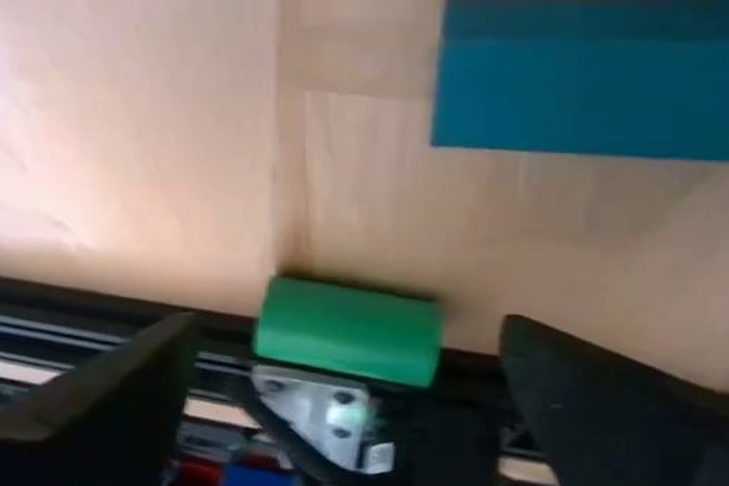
From this vantage point, how far off is the green cylinder near x=348, y=332? Give it in meters.
0.157
